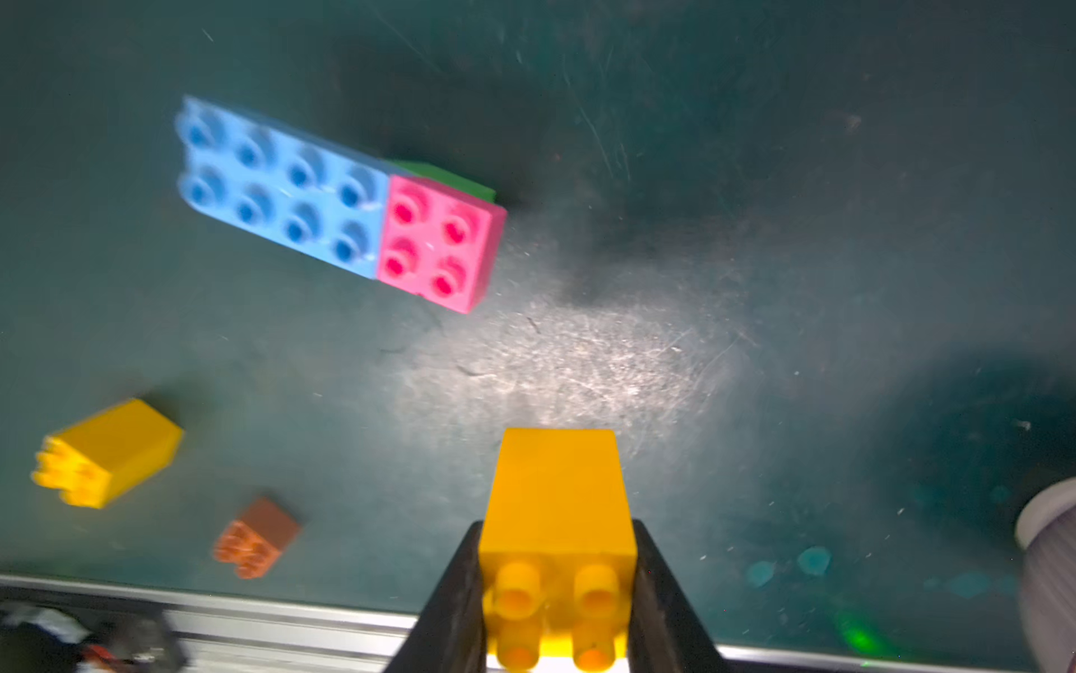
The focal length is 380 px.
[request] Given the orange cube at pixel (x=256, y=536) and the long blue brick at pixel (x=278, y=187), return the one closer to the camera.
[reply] long blue brick
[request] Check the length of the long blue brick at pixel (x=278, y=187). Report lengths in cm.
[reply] 6.3
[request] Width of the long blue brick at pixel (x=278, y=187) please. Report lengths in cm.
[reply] 3.3
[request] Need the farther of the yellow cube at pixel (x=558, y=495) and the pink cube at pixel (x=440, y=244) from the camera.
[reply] pink cube
